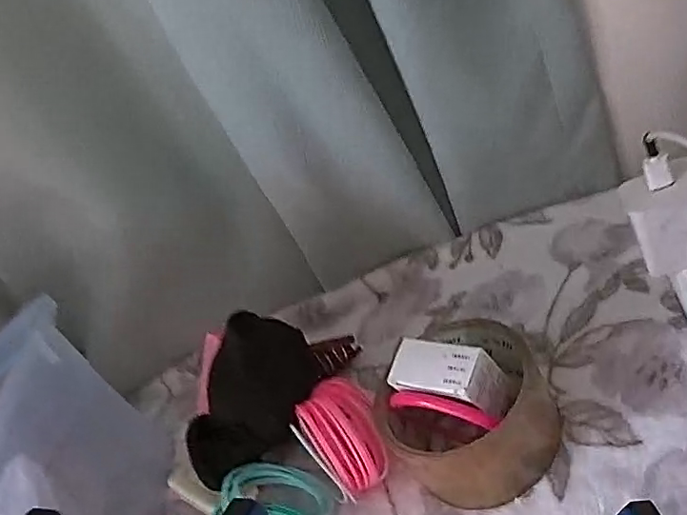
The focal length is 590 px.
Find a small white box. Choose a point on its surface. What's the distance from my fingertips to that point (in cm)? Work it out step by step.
Where the fingertips would meet: at (435, 506), depth: about 12.9 cm
Small white box: at (464, 372), depth: about 26.5 cm
Ahead = object depth - fingertip depth = 26.5 - 12.9 = 13.6 cm
Right of the fingertips: about 1.4 cm
Down from the fingertips: about -2.4 cm
Distance = sqrt(ahead^2 + right^2 + down^2) = sqrt(13.6^2 + 1.4^2 + (-2.4)^2) = 13.9 cm
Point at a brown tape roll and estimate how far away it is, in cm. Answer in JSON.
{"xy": [507, 459], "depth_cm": 27.0}
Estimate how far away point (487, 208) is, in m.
0.417
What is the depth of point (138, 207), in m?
0.376
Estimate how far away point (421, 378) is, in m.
0.276
